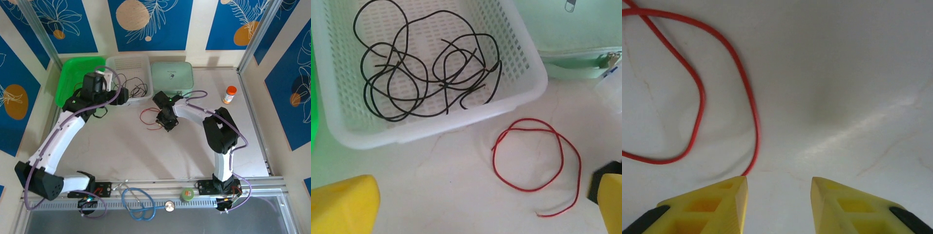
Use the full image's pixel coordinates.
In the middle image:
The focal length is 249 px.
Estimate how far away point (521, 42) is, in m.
0.35
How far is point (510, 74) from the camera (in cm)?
37.8
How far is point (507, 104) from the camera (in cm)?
29.9
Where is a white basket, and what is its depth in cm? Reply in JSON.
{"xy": [408, 131], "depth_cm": 26.2}
